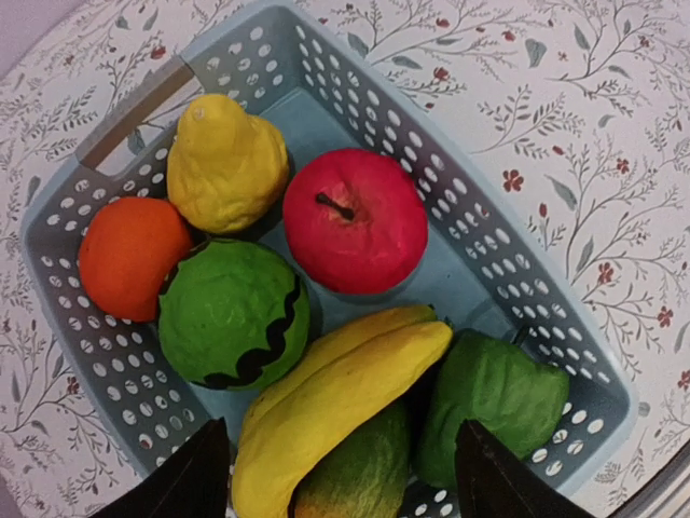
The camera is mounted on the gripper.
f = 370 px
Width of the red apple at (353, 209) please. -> 68 millimetres
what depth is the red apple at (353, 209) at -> 166 millimetres
